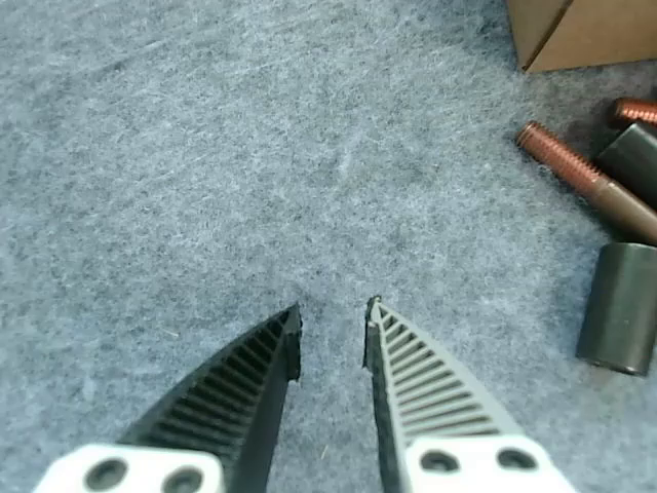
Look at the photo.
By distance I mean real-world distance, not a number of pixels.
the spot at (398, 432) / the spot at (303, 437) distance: 6 cm.
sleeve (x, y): (620, 306)
